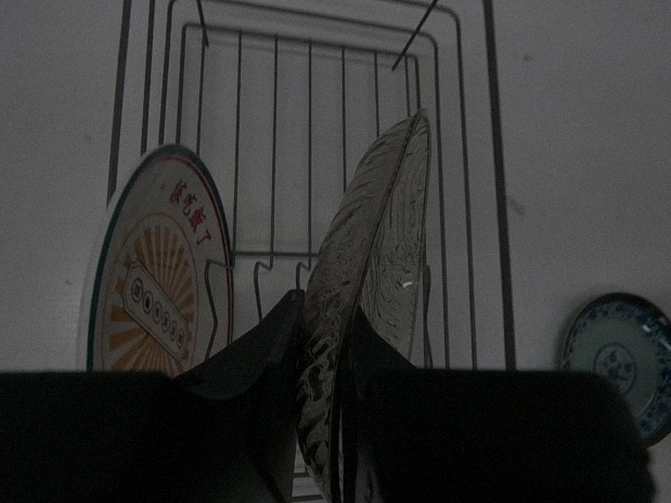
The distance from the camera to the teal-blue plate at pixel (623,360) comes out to 16.7 inches.
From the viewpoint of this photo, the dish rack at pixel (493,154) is 16.9 inches away.
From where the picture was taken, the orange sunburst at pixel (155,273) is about 9.3 inches away.
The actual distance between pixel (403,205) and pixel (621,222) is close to 15.3 inches.
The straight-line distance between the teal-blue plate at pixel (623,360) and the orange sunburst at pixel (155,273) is 17.5 inches.
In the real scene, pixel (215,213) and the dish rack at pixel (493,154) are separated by 11.2 inches, point to point.
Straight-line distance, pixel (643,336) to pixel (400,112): 13.4 inches.
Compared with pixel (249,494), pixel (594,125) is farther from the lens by 15.4 inches.
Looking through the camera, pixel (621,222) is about 17.8 inches away.
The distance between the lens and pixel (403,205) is 7.2 inches.
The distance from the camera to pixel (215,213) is 11.8 inches.
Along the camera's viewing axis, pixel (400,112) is 16.2 inches out.
